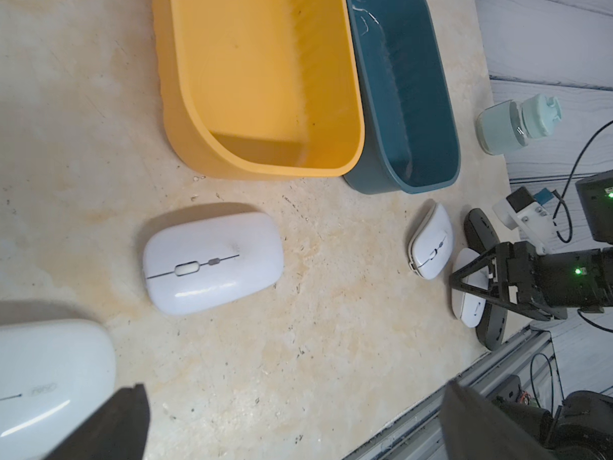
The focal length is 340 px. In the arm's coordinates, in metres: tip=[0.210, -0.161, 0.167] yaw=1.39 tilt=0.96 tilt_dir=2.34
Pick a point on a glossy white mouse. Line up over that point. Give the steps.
Glossy white mouse: at (431, 244)
Where the gripper would land: (125, 342)
Offset right in the picture ~ 0.349 m
Offset up in the picture ~ 0.084 m
Picture right, in the arm's axes = (cos(yaw), sin(yaw)) = (cos(1.39), sin(1.39)) = (0.180, 0.984)
Picture up, in the arm's axes = (-sin(yaw), cos(yaw)) = (-0.984, 0.180)
Move = offset right * picture right + offset up * picture up = 0.349 * (0.180, 0.984) + 0.084 * (-0.984, 0.180) = (-0.020, 0.359) m
Target = tip + move = (0.210, -0.161) + (-0.020, 0.359) = (0.190, 0.198) m
Distance to move = sqrt((-0.020)**2 + 0.359**2) = 0.360 m
Lined up before the move (within 0.02 m)? 0.360 >= 0.02, so no
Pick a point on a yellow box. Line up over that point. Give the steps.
Yellow box: at (258, 77)
Where the gripper would land: (125, 342)
Offset right in the picture ~ 0.088 m
Offset up in the picture ~ 0.202 m
Picture right, in the arm's axes = (cos(yaw), sin(yaw)) = (cos(1.39), sin(1.39)) = (0.180, 0.984)
Picture up, in the arm's axes = (-sin(yaw), cos(yaw)) = (-0.984, 0.180)
Move = offset right * picture right + offset up * picture up = 0.088 * (0.180, 0.984) + 0.202 * (-0.984, 0.180) = (-0.183, 0.123) m
Target = tip + move = (0.210, -0.161) + (-0.183, 0.123) = (0.027, -0.038) m
Distance to move = sqrt((-0.183)**2 + 0.123**2) = 0.220 m
Lined up before the move (within 0.02 m)? 0.220 >= 0.02, so no
